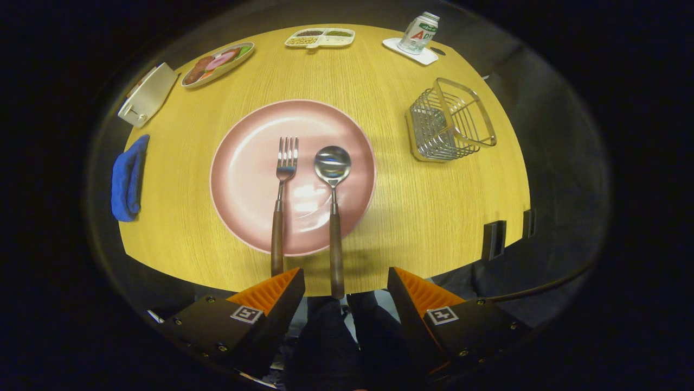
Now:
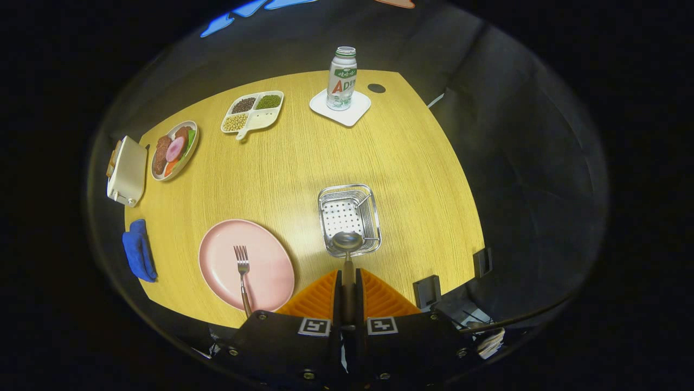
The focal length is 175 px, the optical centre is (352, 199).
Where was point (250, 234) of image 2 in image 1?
[312, 120]
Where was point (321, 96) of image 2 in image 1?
[394, 40]
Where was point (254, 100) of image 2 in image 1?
[321, 31]
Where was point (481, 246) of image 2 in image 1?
[529, 206]
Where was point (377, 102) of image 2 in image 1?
[441, 59]
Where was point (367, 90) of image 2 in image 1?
[430, 49]
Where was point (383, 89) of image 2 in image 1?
[443, 53]
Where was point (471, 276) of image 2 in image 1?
[521, 234]
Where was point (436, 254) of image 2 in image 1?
[502, 197]
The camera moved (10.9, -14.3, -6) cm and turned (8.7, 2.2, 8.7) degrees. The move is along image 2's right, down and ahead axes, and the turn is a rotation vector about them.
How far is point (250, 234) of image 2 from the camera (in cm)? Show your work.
Match in image 1: (312, 120)
Lens distortion: too large to triangulate
Depth by eye ≈ 27.1 cm
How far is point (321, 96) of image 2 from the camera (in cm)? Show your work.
Match in image 1: (394, 40)
Lens distortion: too large to triangulate
Depth by eye ≈ 39.4 cm
